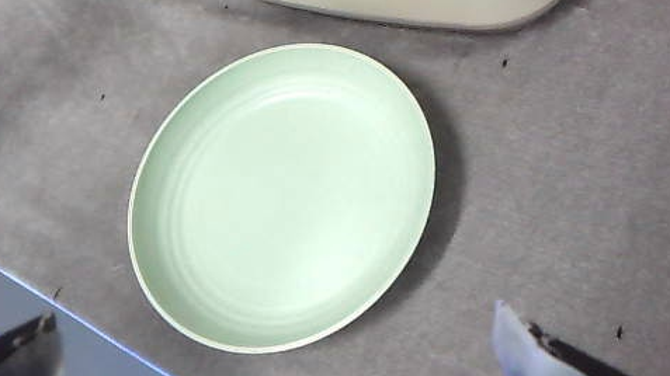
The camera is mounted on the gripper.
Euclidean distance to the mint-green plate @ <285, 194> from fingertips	261 millimetres
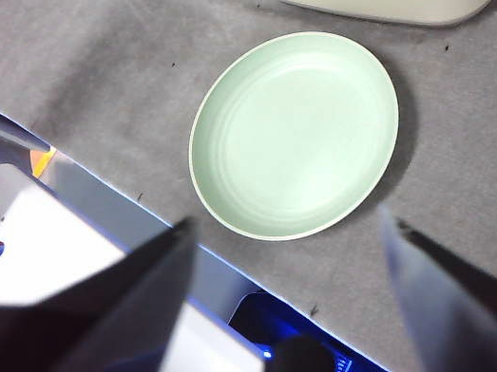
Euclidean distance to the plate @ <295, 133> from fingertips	261 millimetres
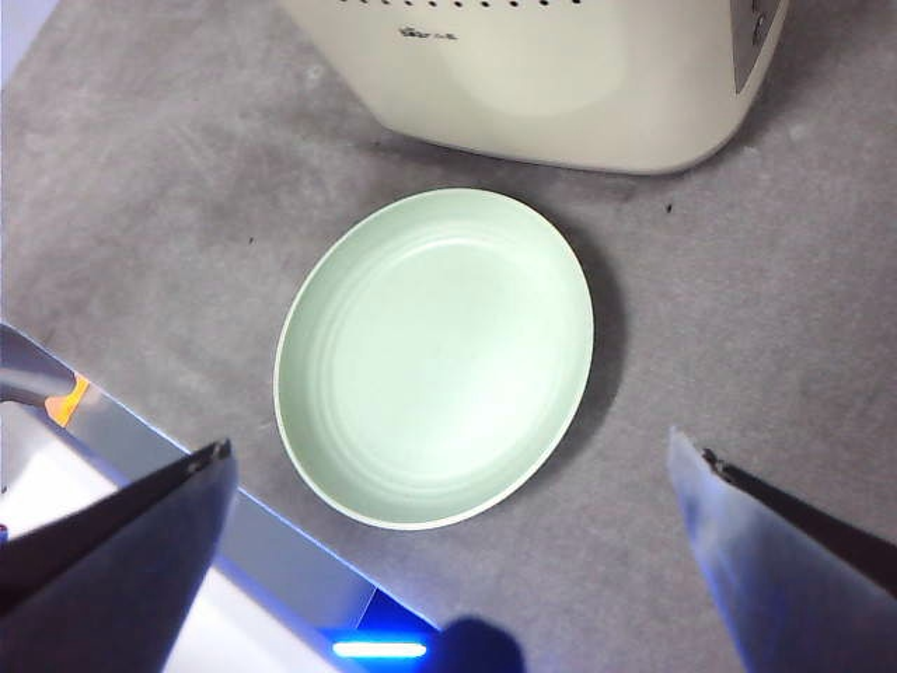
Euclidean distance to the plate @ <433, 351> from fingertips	238 millimetres
